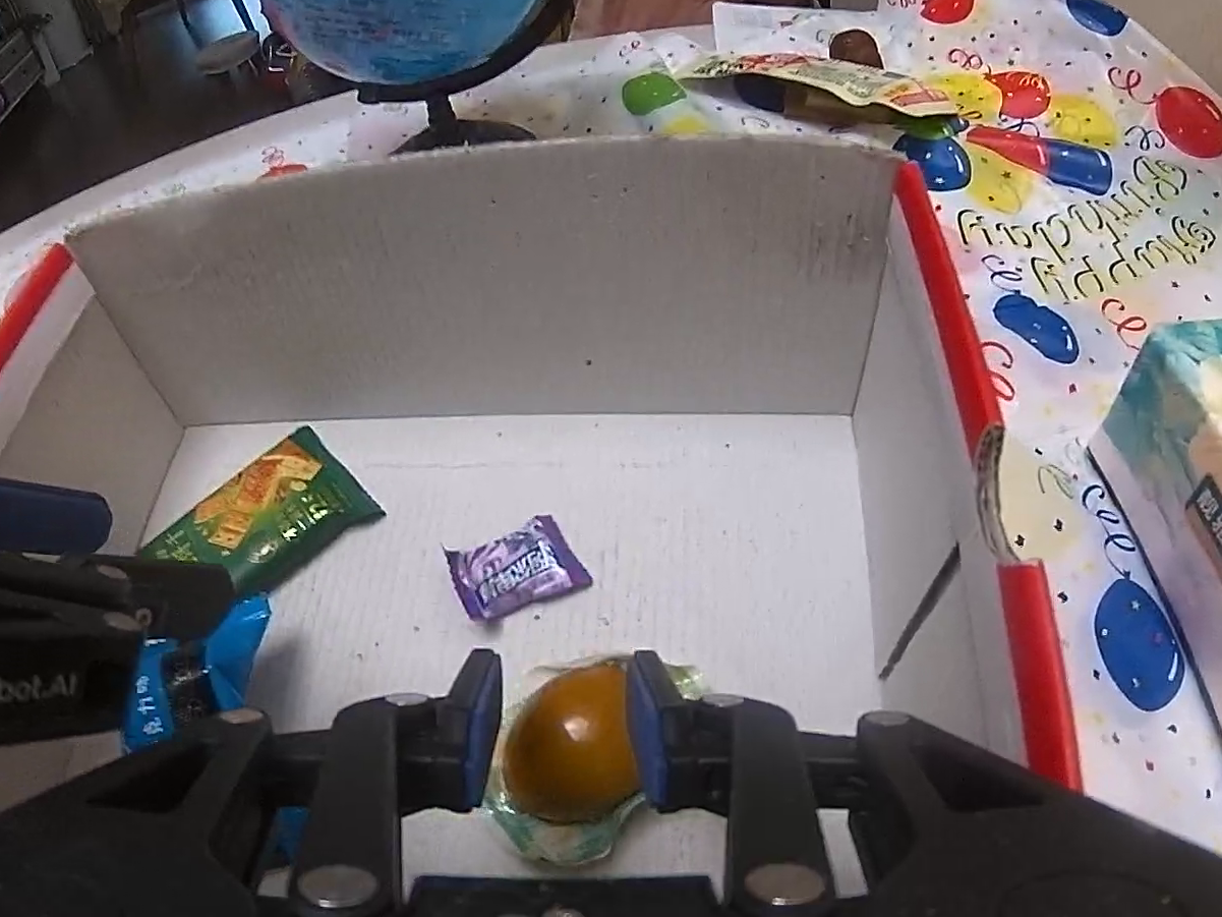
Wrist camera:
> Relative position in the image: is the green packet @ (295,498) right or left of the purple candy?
left
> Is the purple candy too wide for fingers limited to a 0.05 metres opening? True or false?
false
